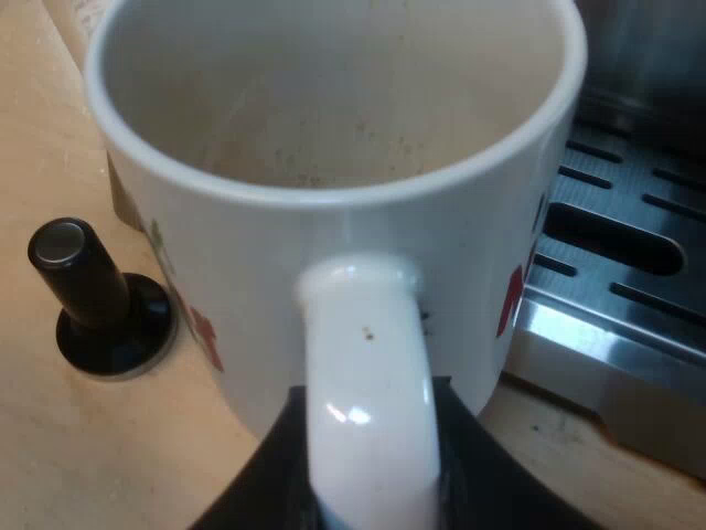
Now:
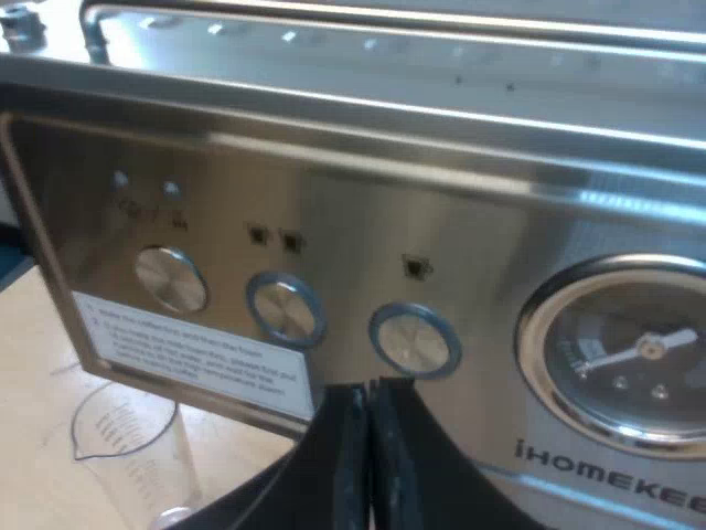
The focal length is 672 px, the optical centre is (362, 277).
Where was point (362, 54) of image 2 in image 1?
out of view
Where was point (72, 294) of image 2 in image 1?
out of view
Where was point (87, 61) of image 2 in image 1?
out of view
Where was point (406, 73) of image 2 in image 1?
out of view
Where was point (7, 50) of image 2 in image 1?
out of view
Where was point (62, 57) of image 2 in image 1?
out of view
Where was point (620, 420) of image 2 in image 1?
out of view
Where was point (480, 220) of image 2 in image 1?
out of view
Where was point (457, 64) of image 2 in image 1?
out of view
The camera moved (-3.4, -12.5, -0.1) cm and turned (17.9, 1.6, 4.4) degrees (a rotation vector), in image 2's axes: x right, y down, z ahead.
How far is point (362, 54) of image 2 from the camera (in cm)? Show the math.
Match in image 1: out of view, so can't triangulate
Estimated depth: about 12.8 cm
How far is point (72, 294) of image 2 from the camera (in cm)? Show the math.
Match in image 1: out of view, so can't triangulate
Estimated depth: about 18.0 cm
